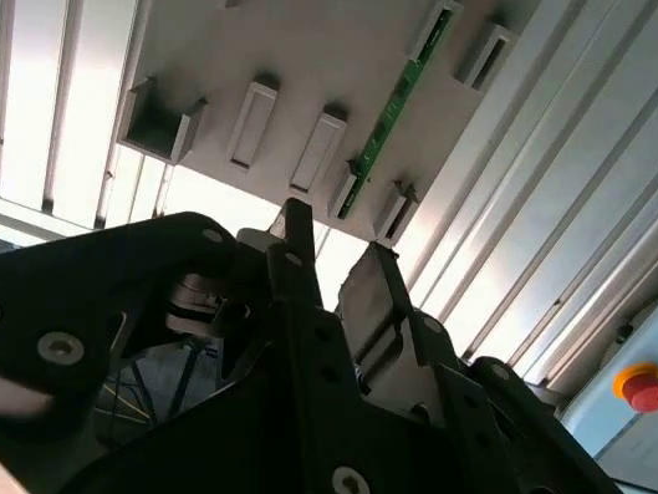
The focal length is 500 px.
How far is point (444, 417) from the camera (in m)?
0.090
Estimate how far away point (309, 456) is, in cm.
6.7
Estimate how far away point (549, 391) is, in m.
0.440
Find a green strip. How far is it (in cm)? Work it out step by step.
Location: (411, 74)
Opposite edges: (338, 213), (445, 10)
Size in the image = sqrt((445 - 338)^2 + (213 - 10)^2) = 229 px
Actual size ≈ 13.3 cm
Depth = focal length * actual size / size in the image = 500 * 13.3 / 229 = 29.0 cm
